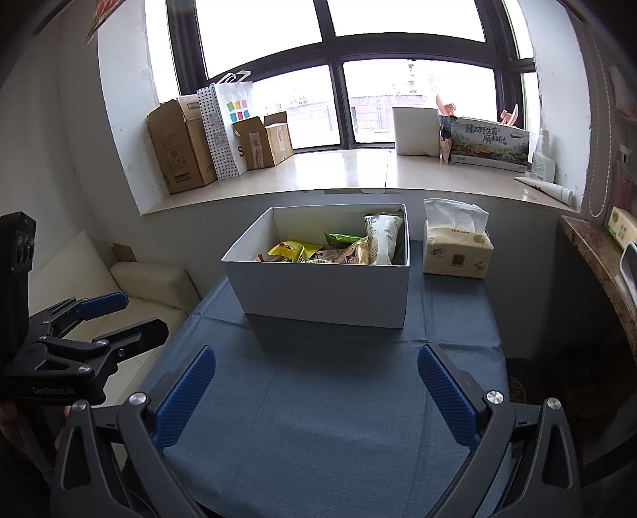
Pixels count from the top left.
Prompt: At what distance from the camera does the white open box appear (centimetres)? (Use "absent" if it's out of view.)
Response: 36 cm

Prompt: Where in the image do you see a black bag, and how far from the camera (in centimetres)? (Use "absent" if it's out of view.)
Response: absent

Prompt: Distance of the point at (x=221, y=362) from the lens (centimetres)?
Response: 36 cm

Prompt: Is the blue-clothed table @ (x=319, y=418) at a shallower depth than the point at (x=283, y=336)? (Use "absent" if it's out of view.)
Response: yes

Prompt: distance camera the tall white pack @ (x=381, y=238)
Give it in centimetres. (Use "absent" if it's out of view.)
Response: 38 cm

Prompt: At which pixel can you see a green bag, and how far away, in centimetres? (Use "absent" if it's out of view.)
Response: (x=342, y=239), 46 cm

